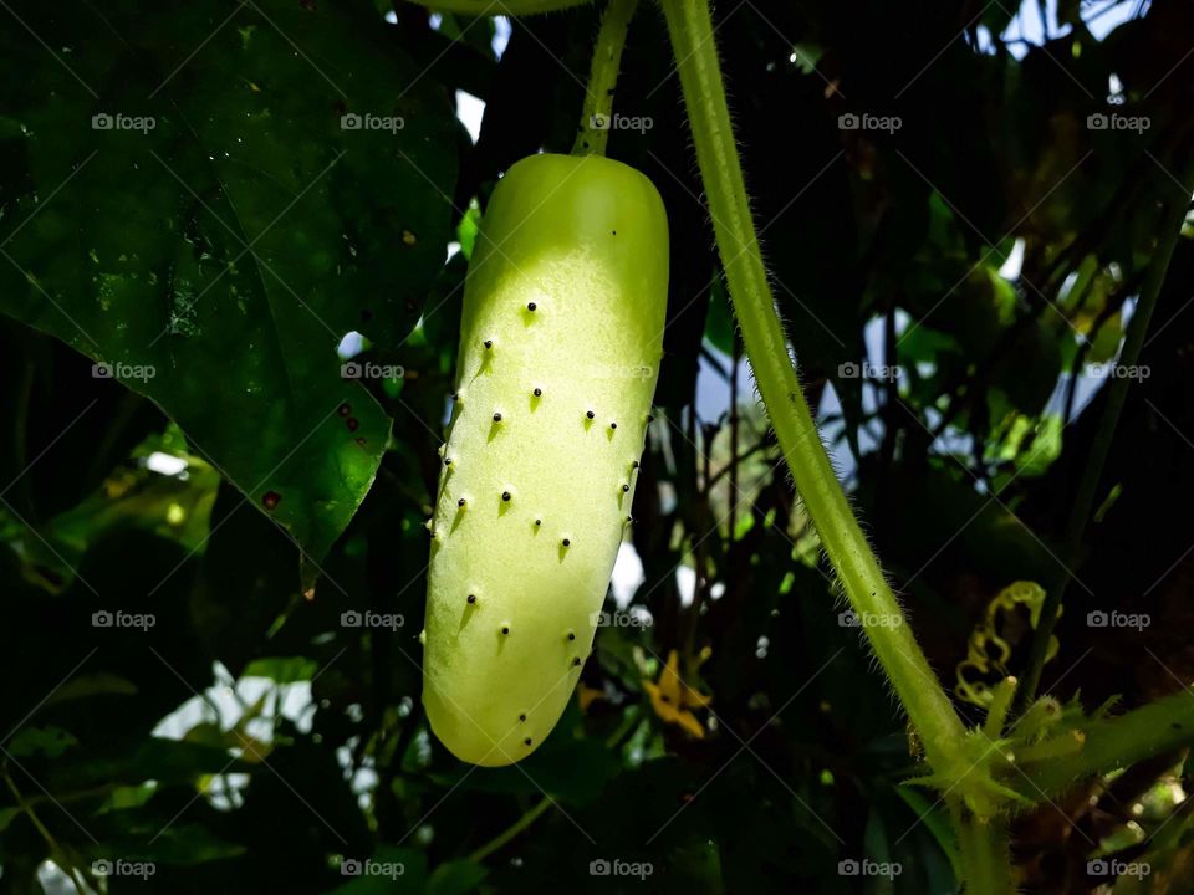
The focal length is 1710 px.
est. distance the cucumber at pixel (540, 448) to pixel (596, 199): 5.5 cm
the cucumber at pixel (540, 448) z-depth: 34.7 cm
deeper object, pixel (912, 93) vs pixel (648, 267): pixel (912, 93)
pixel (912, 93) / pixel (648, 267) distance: 15.0 cm
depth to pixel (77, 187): 36.9 cm
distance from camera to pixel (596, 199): 36.1 cm
